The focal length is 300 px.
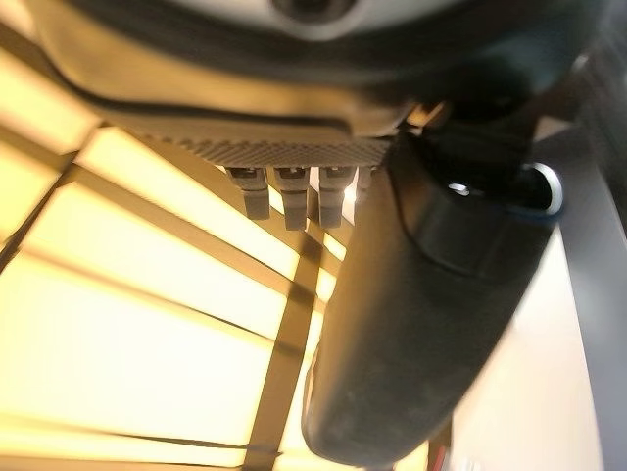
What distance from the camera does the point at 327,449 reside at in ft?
0.256

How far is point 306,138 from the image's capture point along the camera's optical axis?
0.200 feet

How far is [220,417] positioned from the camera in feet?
0.555

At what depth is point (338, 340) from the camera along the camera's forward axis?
0.210 feet

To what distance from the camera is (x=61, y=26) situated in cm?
4.0

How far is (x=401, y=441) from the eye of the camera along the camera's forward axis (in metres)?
0.074

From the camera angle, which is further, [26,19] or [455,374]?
[26,19]

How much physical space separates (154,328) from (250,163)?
0.115 meters

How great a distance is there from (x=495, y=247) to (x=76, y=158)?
15.3cm

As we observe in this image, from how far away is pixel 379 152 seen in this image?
64mm

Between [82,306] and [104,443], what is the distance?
2.33 inches

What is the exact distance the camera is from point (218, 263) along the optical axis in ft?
0.532

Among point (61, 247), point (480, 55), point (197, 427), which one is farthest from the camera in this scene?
point (197, 427)

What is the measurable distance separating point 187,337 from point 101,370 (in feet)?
0.128

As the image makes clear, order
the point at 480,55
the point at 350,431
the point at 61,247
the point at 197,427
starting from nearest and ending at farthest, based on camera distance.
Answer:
the point at 480,55 → the point at 350,431 → the point at 61,247 → the point at 197,427

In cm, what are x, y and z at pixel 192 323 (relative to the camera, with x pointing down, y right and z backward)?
(4.0, -7.2, -16.1)

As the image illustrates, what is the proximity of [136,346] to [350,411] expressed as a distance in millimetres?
121

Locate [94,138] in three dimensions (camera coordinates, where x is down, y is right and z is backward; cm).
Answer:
(-4.6, -9.8, -12.7)

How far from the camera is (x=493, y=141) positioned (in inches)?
1.86

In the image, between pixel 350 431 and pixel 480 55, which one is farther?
pixel 350 431

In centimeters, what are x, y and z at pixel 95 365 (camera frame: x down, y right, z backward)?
(4.9, -9.7, -12.6)

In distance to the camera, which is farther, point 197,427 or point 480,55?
point 197,427

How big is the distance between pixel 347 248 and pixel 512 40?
1.64 inches
